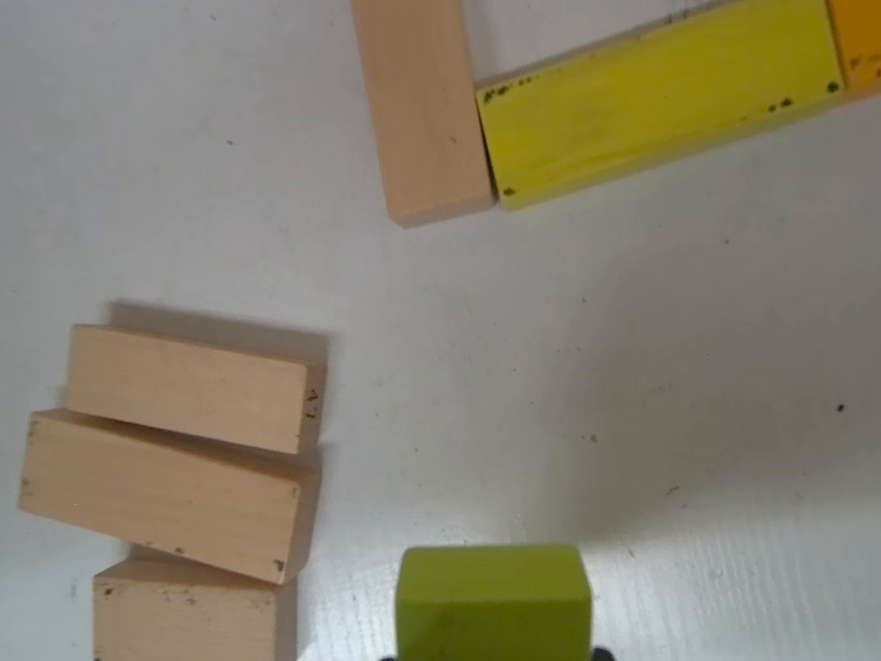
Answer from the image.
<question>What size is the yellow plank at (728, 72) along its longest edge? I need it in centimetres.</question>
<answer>It measures roughly 9.0 centimetres.</answer>
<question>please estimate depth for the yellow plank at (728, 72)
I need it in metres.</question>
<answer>It's 0.140 metres away.</answer>
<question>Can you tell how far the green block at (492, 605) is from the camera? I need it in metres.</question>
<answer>About 0.076 metres from the camera.</answer>
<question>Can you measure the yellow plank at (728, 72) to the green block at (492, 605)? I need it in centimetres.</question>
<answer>I get 13.8 centimetres.</answer>
